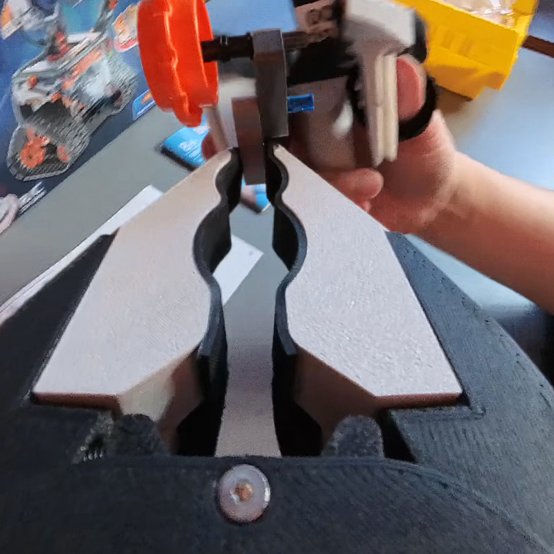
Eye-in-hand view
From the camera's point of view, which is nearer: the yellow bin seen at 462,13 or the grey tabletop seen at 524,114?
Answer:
the yellow bin
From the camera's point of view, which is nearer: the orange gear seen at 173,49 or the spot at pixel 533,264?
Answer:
the orange gear seen at 173,49
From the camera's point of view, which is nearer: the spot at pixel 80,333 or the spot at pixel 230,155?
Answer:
the spot at pixel 80,333
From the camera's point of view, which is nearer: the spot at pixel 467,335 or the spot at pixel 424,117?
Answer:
the spot at pixel 467,335
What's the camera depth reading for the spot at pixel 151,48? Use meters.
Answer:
about 0.095 m
